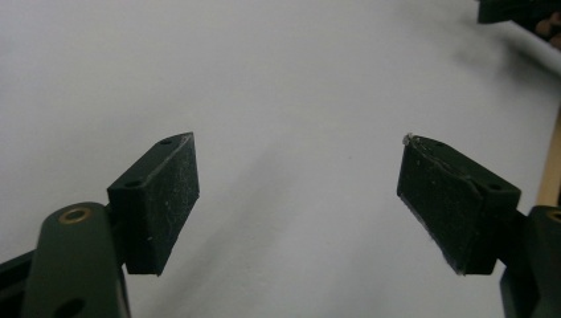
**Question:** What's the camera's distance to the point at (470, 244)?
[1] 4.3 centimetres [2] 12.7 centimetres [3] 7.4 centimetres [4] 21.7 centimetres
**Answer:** 3

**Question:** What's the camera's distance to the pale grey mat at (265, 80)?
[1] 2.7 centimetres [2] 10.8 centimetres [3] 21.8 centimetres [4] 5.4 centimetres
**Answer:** 3

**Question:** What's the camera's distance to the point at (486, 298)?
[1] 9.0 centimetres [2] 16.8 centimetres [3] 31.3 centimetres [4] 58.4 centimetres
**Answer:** 2

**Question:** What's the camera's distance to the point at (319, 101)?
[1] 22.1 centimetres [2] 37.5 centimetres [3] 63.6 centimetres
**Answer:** 1

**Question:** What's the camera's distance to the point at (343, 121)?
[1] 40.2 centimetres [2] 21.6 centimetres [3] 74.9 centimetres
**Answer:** 2

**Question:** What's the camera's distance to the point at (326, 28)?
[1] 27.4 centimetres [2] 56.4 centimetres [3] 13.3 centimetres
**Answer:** 1

